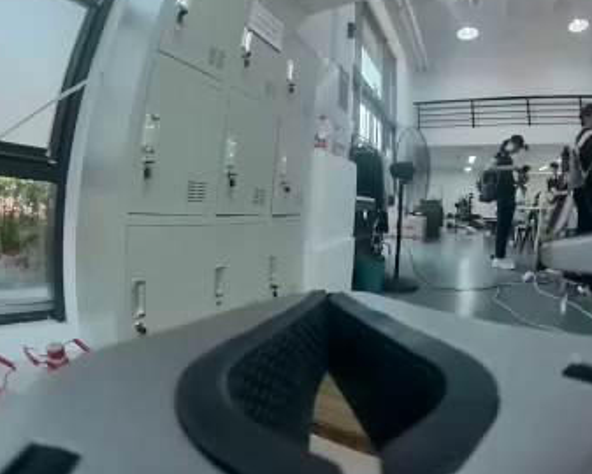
real distance the spot at (318, 78) to the spot at (397, 114) - 4.62 metres
distance between the spot at (153, 327) and the spot at (406, 37) - 6.61 metres
3D dist the spot at (345, 169) to the spot at (350, 23) - 2.41 metres
the spot at (350, 23) camera range - 2.52 metres
the spot at (345, 169) depth from viewpoint - 1.57 metres
